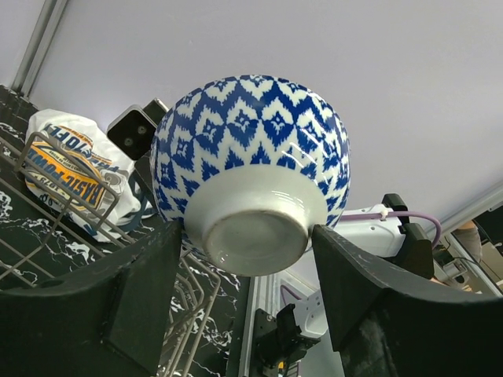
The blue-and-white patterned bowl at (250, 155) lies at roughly 13.2 cm from the camera.
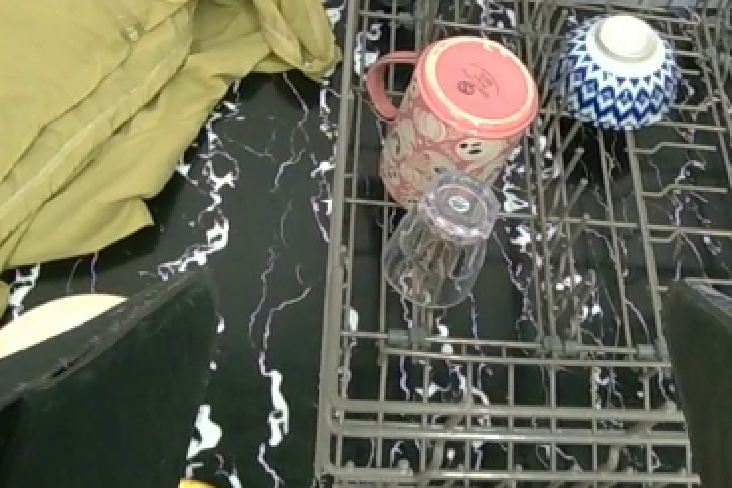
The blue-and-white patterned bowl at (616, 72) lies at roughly 64.1 cm from the camera.
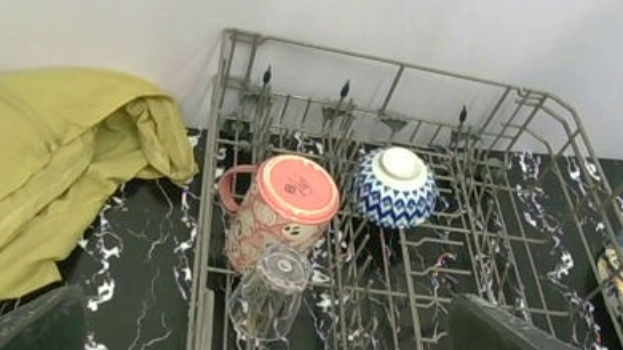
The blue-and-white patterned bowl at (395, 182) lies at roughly 73.8 cm from the camera.
